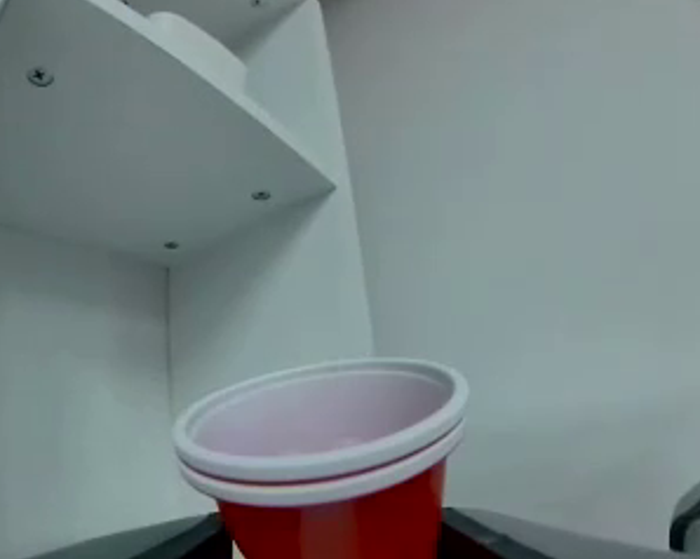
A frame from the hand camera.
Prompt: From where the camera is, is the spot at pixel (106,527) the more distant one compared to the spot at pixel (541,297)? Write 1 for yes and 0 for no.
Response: 0

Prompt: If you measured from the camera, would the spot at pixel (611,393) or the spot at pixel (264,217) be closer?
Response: That would be the spot at pixel (264,217).

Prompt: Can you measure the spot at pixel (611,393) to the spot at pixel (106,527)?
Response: 66.1 centimeters

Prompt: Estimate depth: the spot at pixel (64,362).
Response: It's roughly 26.8 centimeters from the lens.

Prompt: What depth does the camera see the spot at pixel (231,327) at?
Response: 33.5 centimeters from the camera.

